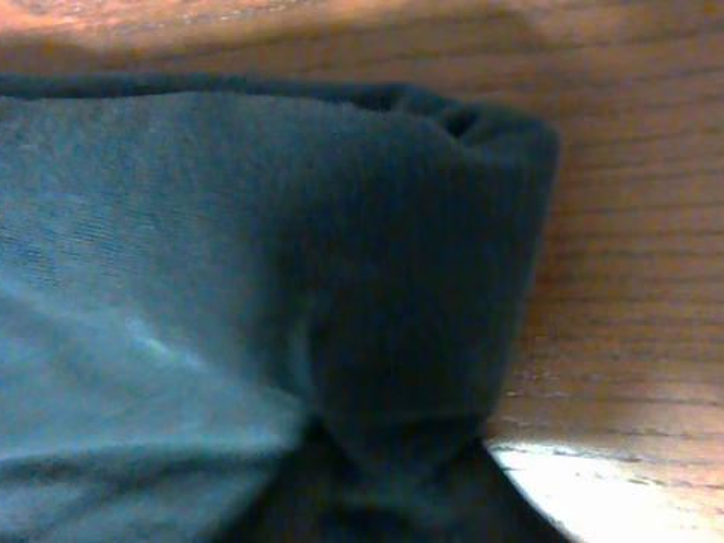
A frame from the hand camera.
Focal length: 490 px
**Which one is closer up, the surface at 53,196 or the surface at 659,168? Tell me briefly.**
Looks like the surface at 659,168.

**I want to know how far the surface at 456,367 is from the camera. Use cm. Tell me briefly.**
Maybe 9.3 cm.

**Can you estimate how far the surface at 322,239 is from the surface at 350,180, in cm? Answer in a sentence.**
The distance is about 1.2 cm.

**Distance of the surface at 64,183 from the lens, in cm? Answer in a sentence.**
That's 10.2 cm.

**Straight-line distance, the surface at 53,196 to the surface at 64,183, in cm? Tell me briefly.**
Just about 0.4 cm.

**Determine whether the surface at 104,227 is located at a distance greater than 5 cm from the camera. (Y/N)**
Y

**Please compute the straight-line distance between the surface at 456,367 and the surface at 659,168. Use cm. Answer in a sentence.**
My estimate is 4.9 cm.

